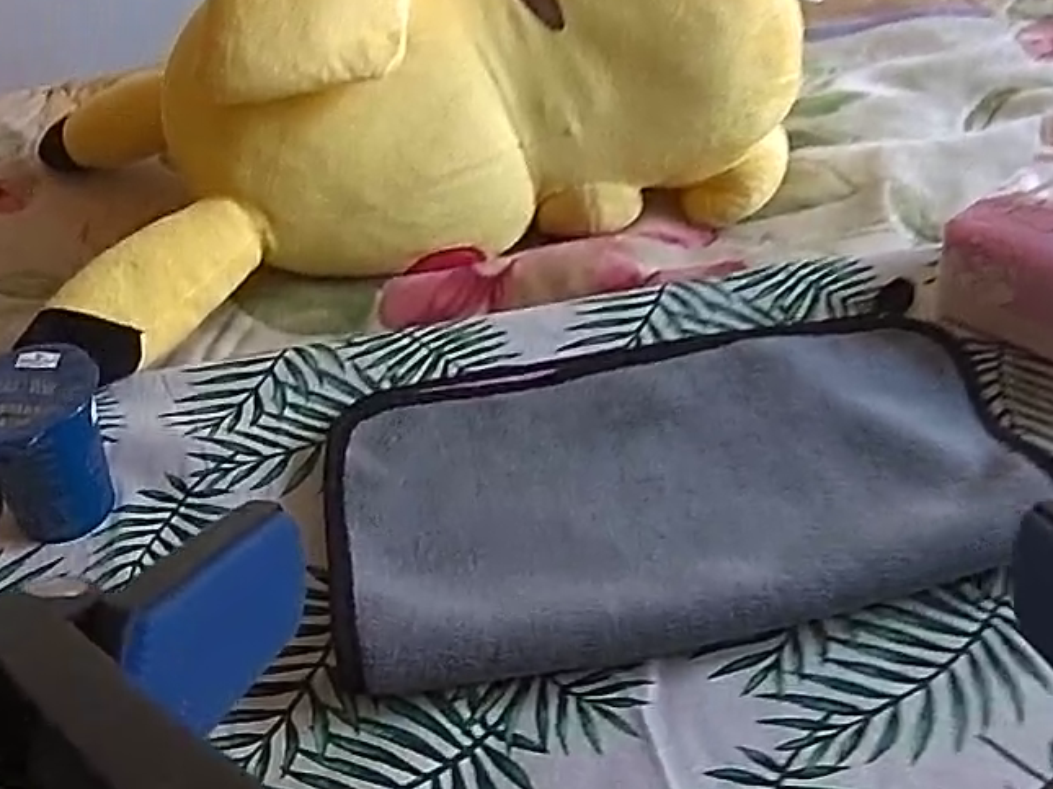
Estimate the real-world distance between the grey towel at pixel (632, 507) and the big yellow plush at pixel (413, 66). Measure in m. A rough figure will do. Reply in plain English.
=> I get 0.29 metres.
Guess the length of the grey towel at pixel (632, 507). Measure in m. A rough figure will do. Reply in plain English.
=> Roughly 0.29 metres at its longest.
Of the big yellow plush at pixel (413, 66) and the grey towel at pixel (632, 507), which lies nearer to the camera? Reply in plain English.
=> The closer one is the grey towel.
